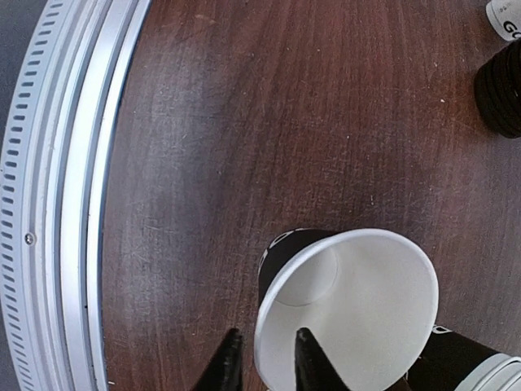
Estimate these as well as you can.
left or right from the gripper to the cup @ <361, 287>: right
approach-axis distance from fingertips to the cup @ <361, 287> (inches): 2
